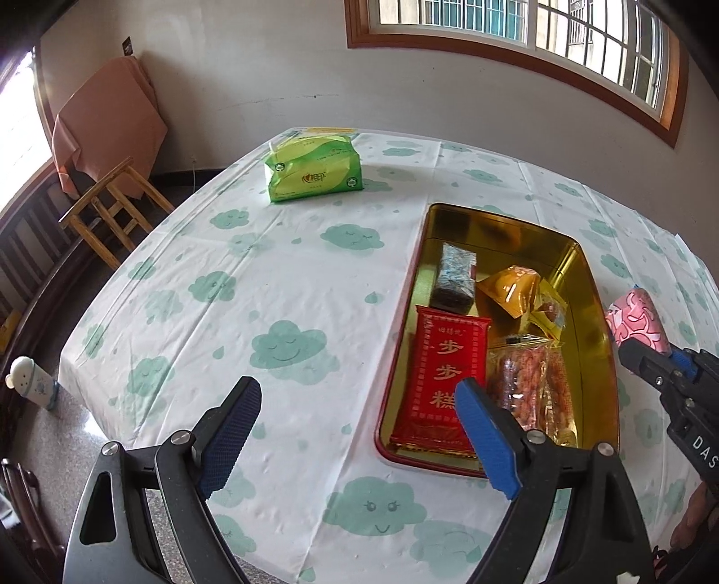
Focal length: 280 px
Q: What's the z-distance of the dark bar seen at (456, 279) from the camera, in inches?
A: About 8.9 inches
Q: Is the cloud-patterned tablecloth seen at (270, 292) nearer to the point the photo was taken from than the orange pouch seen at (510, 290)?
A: Nope
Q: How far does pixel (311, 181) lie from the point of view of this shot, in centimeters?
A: About 34.2 centimeters
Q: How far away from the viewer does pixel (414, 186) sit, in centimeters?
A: About 37.4 centimeters
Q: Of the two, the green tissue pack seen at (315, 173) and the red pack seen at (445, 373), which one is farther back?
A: The green tissue pack
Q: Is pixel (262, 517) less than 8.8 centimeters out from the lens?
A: Nope
